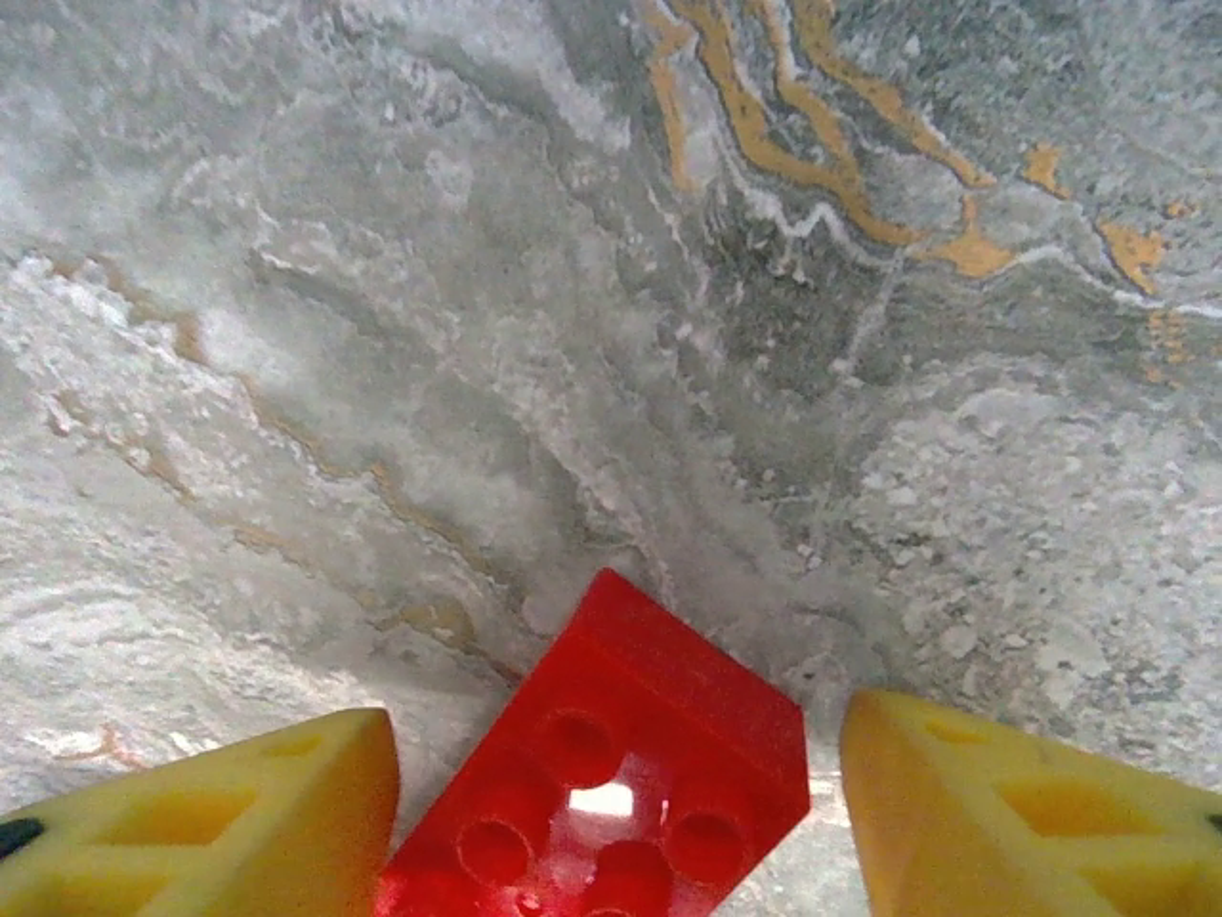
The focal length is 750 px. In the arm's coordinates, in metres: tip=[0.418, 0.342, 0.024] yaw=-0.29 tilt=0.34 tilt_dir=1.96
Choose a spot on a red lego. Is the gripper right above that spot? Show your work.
Red lego: pixel (631, 734)
Where the gripper would land: (622, 741)
Error right in the picture ≈ 0.004 m
Error up in the picture ≈ 0.008 m
Picture right, in the arm's axes = (cos(yaw), sin(yaw)) = (cos(-0.29), sin(-0.29)) = (0.958, -0.286)
Picture up, in the arm's axes = (-sin(yaw), cos(yaw)) = (0.286, 0.958)
Move = error right × picture right + error up × picture up = 0.004 × (0.958, -0.286) + 0.008 × (0.286, 0.958) = (0.006, 0.007) m
Goal = tip + move = (0.418, 0.342) + (0.006, 0.007) = (0.424, 0.349) m
Distance to move = √(0.006² + 0.007²) = 0.009 m
Lined up (within 0.02 m)? 0.009 < 0.02, so yes
